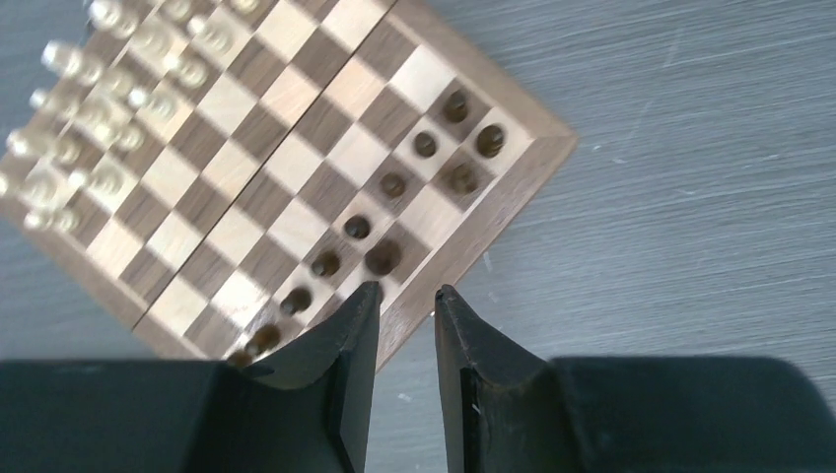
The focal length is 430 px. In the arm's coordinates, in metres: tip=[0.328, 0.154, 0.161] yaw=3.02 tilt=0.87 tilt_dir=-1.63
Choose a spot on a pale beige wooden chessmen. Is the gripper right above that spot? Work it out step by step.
Pale beige wooden chessmen: at (108, 128)
Where the gripper would land: (422, 267)
Offset right in the picture ≈ -0.207 m
Offset up in the picture ≈ 0.092 m
Picture right, in the arm's axes = (cos(yaw), sin(yaw)) = (cos(3.02), sin(3.02)) = (-0.993, 0.121)
Picture up, in the arm's axes = (-sin(yaw), cos(yaw)) = (-0.121, -0.993)
Move = offset right × picture right + offset up × picture up = -0.207 × (-0.993, 0.121) + 0.092 × (-0.121, -0.993) = (0.194, -0.116) m
Goal = tip + move = (0.328, 0.154) + (0.194, -0.116) = (0.522, 0.038) m
Distance to move = √(0.194² + (-0.116)²) = 0.226 m
Lined up (within 0.02 m)? 0.226 ≥ 0.02, so no
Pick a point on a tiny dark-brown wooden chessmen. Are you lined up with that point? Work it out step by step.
Tiny dark-brown wooden chessmen: at (383, 258)
Where the gripper would land: (422, 267)
Offset right in the picture ≈ -0.025 m
Offset up in the picture ≈ 0.006 m
Picture right, in the arm's axes = (cos(yaw), sin(yaw)) = (cos(3.02), sin(3.02)) = (-0.993, 0.121)
Picture up, in the arm's axes = (-sin(yaw), cos(yaw)) = (-0.121, -0.993)
Move = offset right × picture right + offset up × picture up = -0.025 × (-0.993, 0.121) + 0.006 × (-0.121, -0.993) = (0.024, -0.009) m
Goal = tip + move = (0.328, 0.154) + (0.024, -0.009) = (0.352, 0.145) m
Distance to move = √(0.024² + (-0.009)²) = 0.026 m
Lined up (within 0.02 m)? 0.026 ≥ 0.02, so no
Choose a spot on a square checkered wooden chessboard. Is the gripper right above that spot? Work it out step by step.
Square checkered wooden chessboard: at (295, 158)
Where the gripper would land: (422, 267)
Offset right in the picture ≈ -0.081 m
Offset up in the picture ≈ 0.071 m
Picture right, in the arm's axes = (cos(yaw), sin(yaw)) = (cos(3.02), sin(3.02)) = (-0.993, 0.121)
Picture up, in the arm's axes = (-sin(yaw), cos(yaw)) = (-0.121, -0.993)
Move = offset right × picture right + offset up × picture up = -0.081 × (-0.993, 0.121) + 0.071 × (-0.121, -0.993) = (0.072, -0.080) m
Goal = tip + move = (0.328, 0.154) + (0.072, -0.080) = (0.400, 0.074) m
Distance to move = √(0.072² + (-0.080)²) = 0.108 m
Lined up (within 0.02 m)? 0.108 ≥ 0.02, so no
